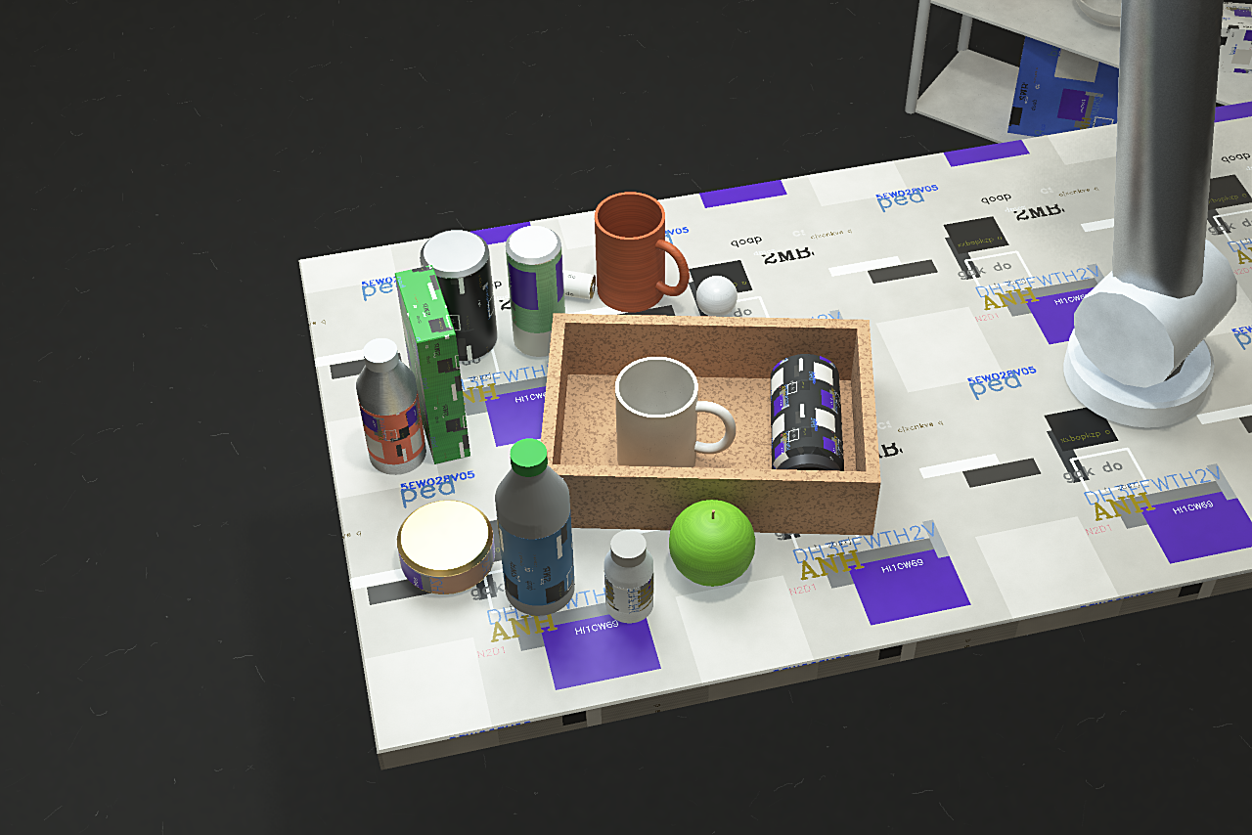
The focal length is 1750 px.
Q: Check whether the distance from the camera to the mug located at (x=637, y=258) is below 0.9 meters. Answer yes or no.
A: No
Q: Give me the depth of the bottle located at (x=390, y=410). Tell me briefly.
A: The depth is 1.56 meters.
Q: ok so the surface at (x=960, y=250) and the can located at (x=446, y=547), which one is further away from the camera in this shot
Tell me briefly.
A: It would be the surface at (x=960, y=250).
